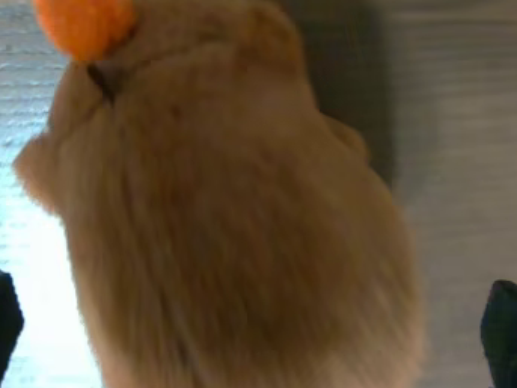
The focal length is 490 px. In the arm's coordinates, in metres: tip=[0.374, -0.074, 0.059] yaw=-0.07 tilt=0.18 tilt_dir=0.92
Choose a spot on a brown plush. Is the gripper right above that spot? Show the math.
Brown plush: at (214, 192)
Going straight down, the gripper lands at: (241, 316)
Gap right in the picture ≈ -0.005 m
Gap up in the picture ≈ 0.024 m
Picture right, in the arm's axes = (cos(yaw), sin(yaw)) = (cos(-0.07), sin(-0.07)) = (0.998, -0.070)
Picture up, in the arm's axes = (-sin(yaw), cos(yaw)) = (0.070, 0.998)
Move = gap right * picture right + gap up * picture up = -0.005 * (0.998, -0.070) + 0.024 * (0.070, 0.998) = (-0.003, 0.024) m
Target = tip + move = (0.374, -0.074) + (-0.003, 0.024) = (0.371, -0.050) m
Length of the move = sqrt((-0.003)^2 + 0.024^2) = 0.024 m
Lined up (within 0.02 m)? 0.024 >= 0.02, so no
